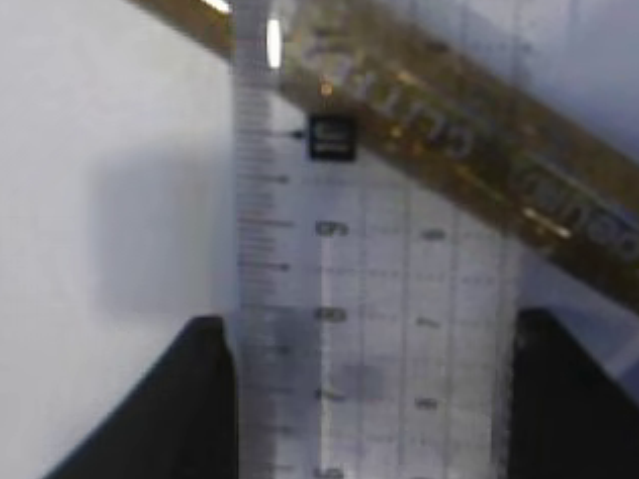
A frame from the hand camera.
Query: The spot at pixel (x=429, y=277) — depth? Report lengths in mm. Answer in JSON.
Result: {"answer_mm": 111}
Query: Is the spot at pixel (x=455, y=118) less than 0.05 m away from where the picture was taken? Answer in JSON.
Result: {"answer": false}
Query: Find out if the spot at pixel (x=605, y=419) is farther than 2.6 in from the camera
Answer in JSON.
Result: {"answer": true}
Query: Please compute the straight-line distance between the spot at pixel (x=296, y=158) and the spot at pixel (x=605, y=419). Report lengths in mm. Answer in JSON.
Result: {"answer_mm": 41}
